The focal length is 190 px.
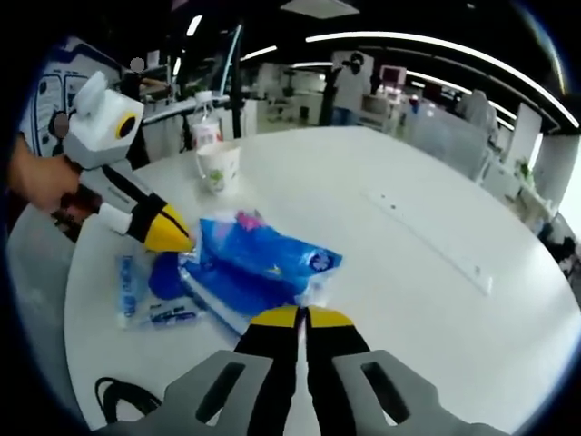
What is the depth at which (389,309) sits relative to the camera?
0.572 ft

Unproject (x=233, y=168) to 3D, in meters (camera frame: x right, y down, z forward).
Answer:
(-0.106, -0.085, 0.291)

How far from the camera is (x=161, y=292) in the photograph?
0.156 m

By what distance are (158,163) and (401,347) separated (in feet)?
2.168

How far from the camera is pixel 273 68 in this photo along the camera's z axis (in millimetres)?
3949

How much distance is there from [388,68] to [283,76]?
9.723 ft

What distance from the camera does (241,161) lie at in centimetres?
42.9

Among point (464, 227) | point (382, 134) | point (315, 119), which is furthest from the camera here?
point (315, 119)

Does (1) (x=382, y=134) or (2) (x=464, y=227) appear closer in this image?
(2) (x=464, y=227)

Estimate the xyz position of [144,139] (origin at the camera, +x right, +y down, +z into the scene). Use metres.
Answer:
(-1.407, -0.742, 1.211)

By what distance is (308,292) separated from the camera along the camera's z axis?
0.123 m

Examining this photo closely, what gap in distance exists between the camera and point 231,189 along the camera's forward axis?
31.1cm

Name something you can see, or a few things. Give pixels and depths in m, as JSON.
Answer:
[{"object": "strip", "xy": [428, 241], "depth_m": 0.257}, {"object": "pack", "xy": [260, 263], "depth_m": 0.164}]

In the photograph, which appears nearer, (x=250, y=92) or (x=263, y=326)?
(x=263, y=326)

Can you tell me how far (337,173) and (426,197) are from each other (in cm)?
21.3

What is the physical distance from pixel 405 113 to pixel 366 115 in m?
1.293

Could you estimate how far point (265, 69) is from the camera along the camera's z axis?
3.912 metres

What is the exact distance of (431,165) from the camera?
0.556 metres
